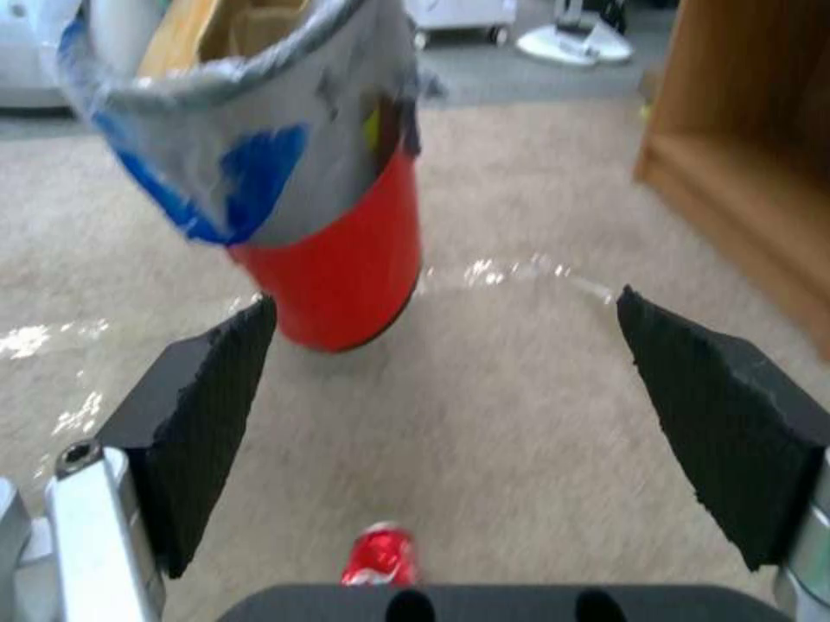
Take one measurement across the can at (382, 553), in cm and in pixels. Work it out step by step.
True size ≈ 5.1 cm
Opposite edges: (350, 553), (415, 555)
Size in the image = √((415 - 350)² + (555 - 553)²) = 65 px
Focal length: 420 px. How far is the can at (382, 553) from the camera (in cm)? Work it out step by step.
Depth = focal length × true size / size in the image = 420 × 5.1 / 65 = 33.0 cm
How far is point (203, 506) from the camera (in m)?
0.08
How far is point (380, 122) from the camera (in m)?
0.31
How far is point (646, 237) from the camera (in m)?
0.69
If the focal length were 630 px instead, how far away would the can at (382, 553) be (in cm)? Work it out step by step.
Depth = focal length × true size / size in the image = 630 × 5.1 / 65 = 49.4 cm
